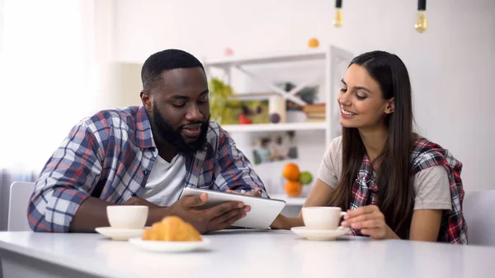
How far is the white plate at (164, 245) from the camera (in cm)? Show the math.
Endpoints: (128, 242), (210, 242)
Real size ≈ 13.2 cm
Size in pixels = 210 - 128 = 82 px
Focal length ≈ 610 px
Distance = focal length × real size / size in pixels = 610 × 13.2 / 82 = 98.2 cm
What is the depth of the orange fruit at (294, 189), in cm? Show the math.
Endpoints: (284, 188), (302, 188)
Real size ≈ 10.4 cm
Size in pixels = 302 - 284 = 18 px
Distance = focal length × real size / size in pixels = 610 × 10.4 / 18 = 352.4 cm
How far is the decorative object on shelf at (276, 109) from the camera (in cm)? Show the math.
Endpoints: (276, 94), (276, 123)
Real size ≈ 16.7 cm
Size in pixels = 123 - 94 = 29 px
Distance = focal length × real size / size in pixels = 610 × 16.7 / 29 = 351.3 cm
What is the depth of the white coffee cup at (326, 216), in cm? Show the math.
Endpoints: (301, 213), (345, 213)
Real size ≈ 9.5 cm
Size in pixels = 345 - 301 = 44 px
Distance = focal length × real size / size in pixels = 610 × 9.5 / 44 = 131.7 cm
